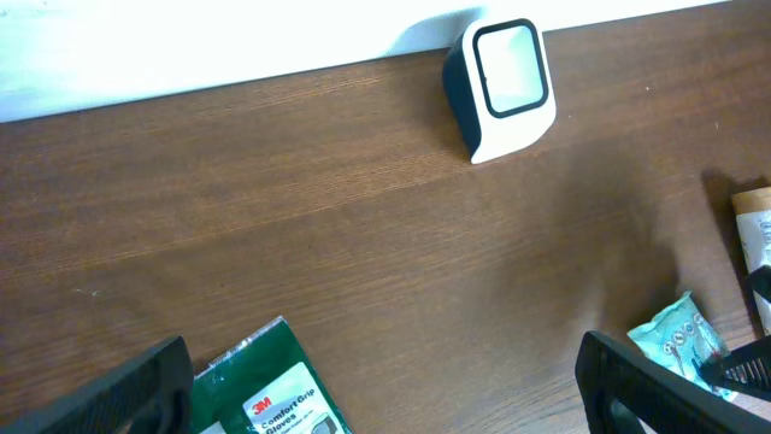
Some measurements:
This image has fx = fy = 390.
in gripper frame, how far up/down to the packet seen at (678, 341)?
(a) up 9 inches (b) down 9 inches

b

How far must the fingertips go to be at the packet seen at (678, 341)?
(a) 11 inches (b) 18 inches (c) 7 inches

b

